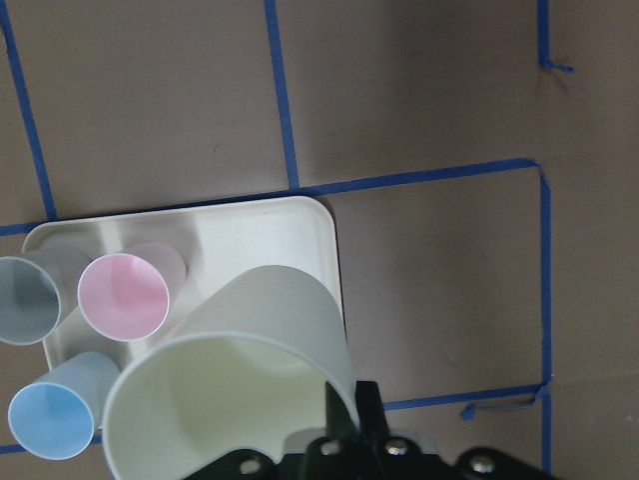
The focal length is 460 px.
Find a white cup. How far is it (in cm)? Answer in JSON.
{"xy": [236, 379], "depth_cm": 20.3}
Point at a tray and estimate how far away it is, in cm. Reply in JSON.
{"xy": [223, 240], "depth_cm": 45.7}
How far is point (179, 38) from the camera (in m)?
0.42
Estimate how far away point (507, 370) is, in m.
0.49
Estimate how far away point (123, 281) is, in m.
0.43
